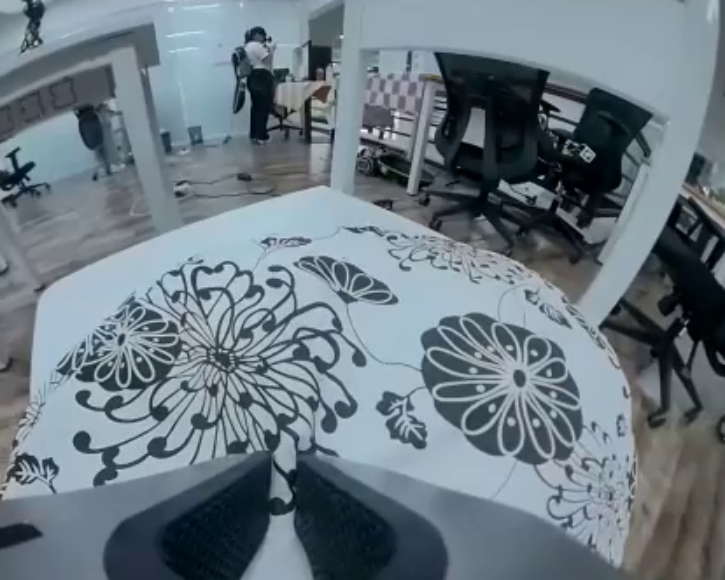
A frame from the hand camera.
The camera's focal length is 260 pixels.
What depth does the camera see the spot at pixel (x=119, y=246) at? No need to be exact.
~0.9 m

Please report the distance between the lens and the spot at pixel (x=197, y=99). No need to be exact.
~3.1 m

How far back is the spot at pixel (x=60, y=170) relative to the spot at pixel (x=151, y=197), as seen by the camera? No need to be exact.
~1.7 m

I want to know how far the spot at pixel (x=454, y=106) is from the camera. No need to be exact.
~1.1 m

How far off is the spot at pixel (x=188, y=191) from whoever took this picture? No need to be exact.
~1.5 m

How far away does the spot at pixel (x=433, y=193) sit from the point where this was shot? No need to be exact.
~1.6 m

